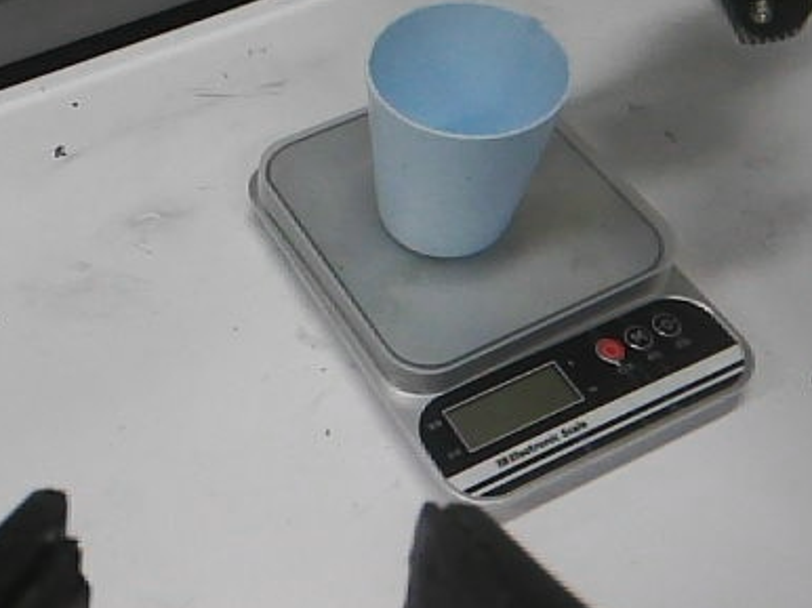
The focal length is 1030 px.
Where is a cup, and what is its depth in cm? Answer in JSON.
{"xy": [468, 78], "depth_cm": 42.4}
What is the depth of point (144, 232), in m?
0.503
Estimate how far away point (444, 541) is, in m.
0.113
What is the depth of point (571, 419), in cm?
41.0
